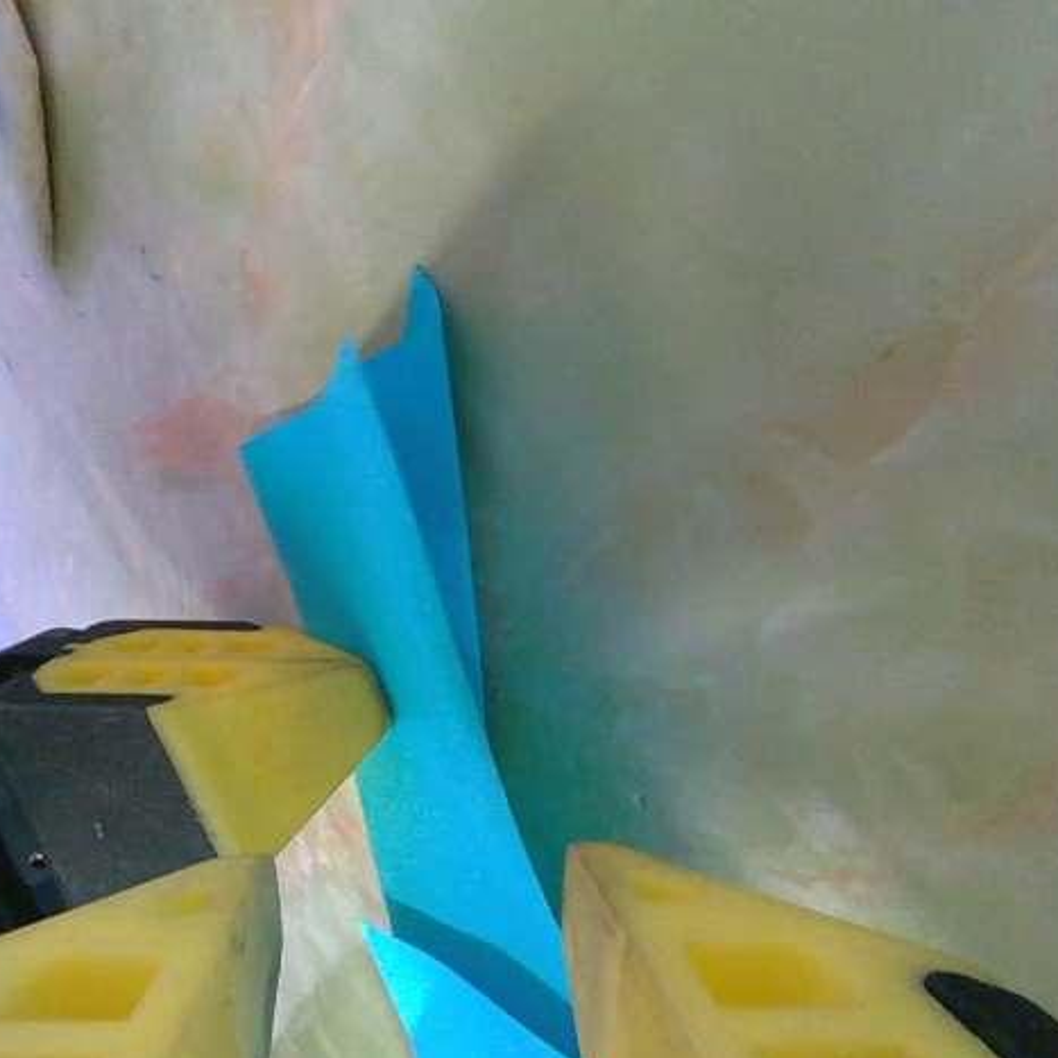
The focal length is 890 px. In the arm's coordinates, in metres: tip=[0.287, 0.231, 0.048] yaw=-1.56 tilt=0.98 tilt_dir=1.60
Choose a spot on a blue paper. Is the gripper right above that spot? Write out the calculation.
Blue paper: pixel (356, 476)
Going straight down, the gripper lands at: (655, 762)
Offset right in the picture ≈ -0.064 m
Offset up in the picture ≈ 0.020 m
Picture right, in the arm's axes = (cos(yaw), sin(yaw)) = (cos(-1.56), sin(-1.56)) = (0.011, -1.000)
Picture up, in the arm's axes = (-sin(yaw), cos(yaw)) = (1.000, 0.011)
Move = offset right × picture right + offset up × picture up = -0.064 × (0.011, -1.000) + 0.020 × (1.000, 0.011) = (0.019, 0.064) m
New position = tip + move = (0.287, 0.231) + (0.019, 0.064) = (0.306, 0.295) m
Distance to move = √(0.019² + 0.064²) = 0.067 m
Lined up (within 0.02 m)? 0.067 ≥ 0.02, so no
